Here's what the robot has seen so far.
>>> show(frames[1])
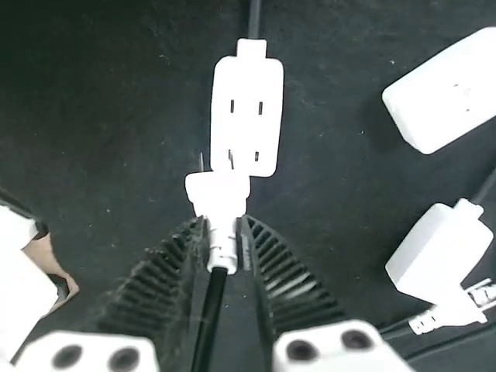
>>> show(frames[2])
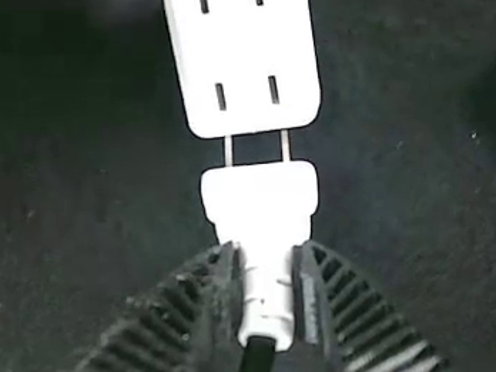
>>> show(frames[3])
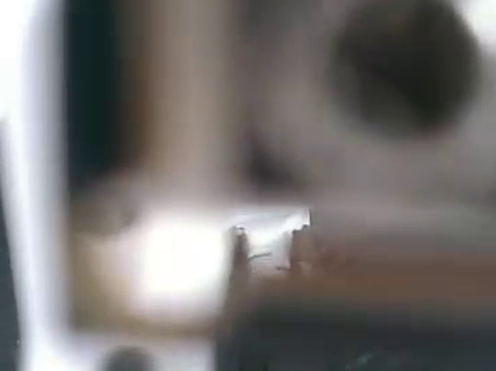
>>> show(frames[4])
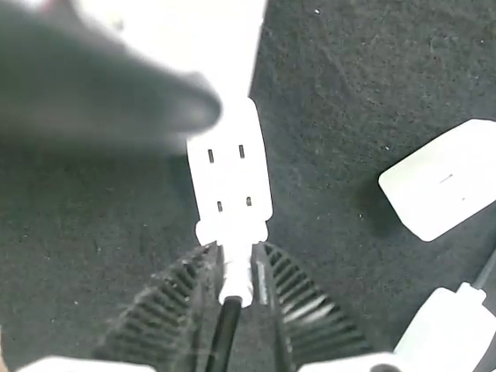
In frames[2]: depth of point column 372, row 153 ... 168 millimetres.
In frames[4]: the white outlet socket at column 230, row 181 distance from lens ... 139 millimetres.
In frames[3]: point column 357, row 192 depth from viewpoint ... 171 millimetres.
